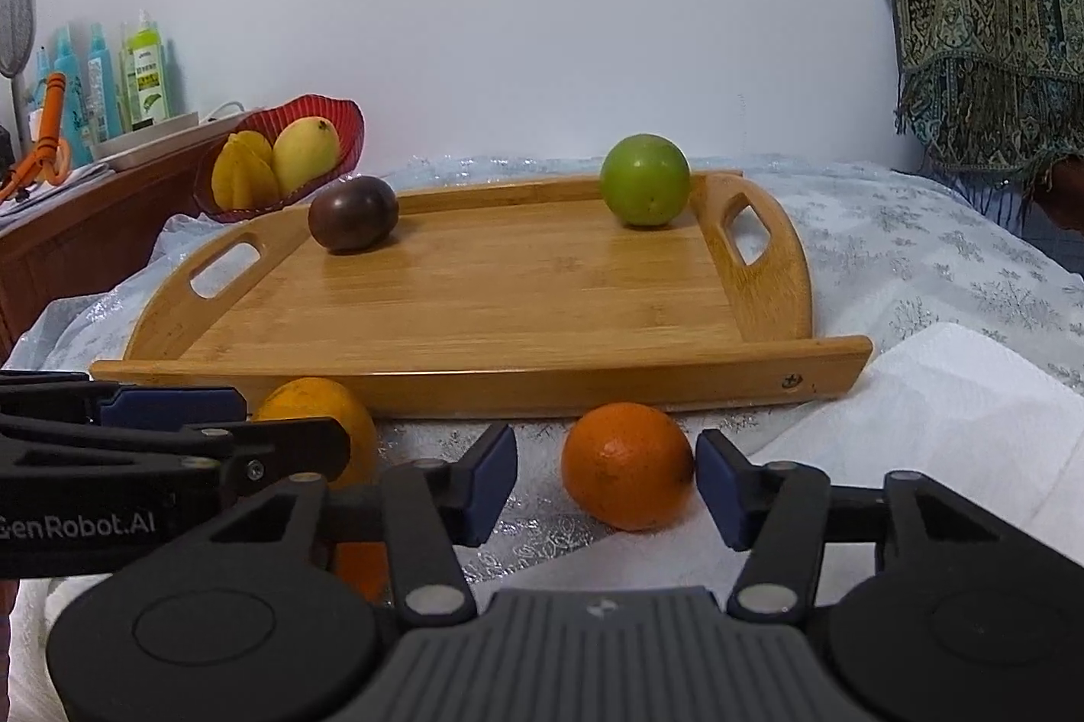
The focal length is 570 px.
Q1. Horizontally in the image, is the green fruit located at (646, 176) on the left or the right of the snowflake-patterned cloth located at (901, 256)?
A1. left

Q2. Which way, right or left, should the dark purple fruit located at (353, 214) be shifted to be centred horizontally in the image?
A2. right

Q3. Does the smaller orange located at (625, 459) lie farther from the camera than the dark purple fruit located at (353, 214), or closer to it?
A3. closer

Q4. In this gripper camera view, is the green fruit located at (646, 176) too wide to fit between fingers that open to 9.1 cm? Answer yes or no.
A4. no

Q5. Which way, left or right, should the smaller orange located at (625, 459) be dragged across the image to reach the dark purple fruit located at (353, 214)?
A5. left

